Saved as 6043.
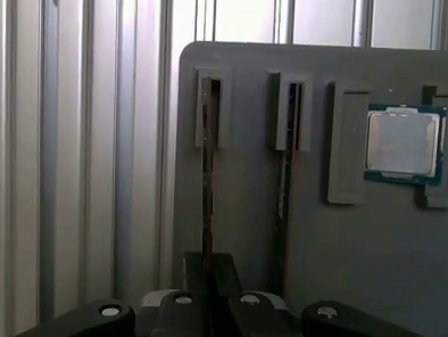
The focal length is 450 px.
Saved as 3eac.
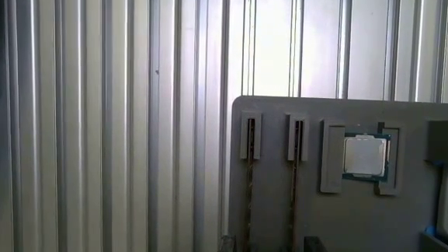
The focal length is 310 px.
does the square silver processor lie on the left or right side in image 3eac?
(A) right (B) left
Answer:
A
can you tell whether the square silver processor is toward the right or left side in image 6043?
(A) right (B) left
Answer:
A
